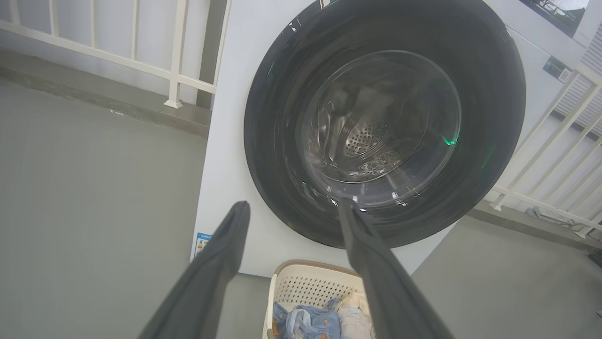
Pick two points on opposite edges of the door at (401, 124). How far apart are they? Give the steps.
Physical size ≈ 47.8 cm
Edges: (244, 124), (521, 124)
Size in pixels = 521 - 244 = 277 px
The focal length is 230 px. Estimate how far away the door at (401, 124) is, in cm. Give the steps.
Distance = focal length · physical size / size in pixels = 230 · 47.8 / 277 = 39.7 cm
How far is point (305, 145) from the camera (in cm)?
46.2
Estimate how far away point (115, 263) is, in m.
0.538
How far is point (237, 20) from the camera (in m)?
0.330
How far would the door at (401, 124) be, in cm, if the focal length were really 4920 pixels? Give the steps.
Distance = focal length · physical size / size in pixels = 4920 · 47.8 / 277 = 849.0 cm
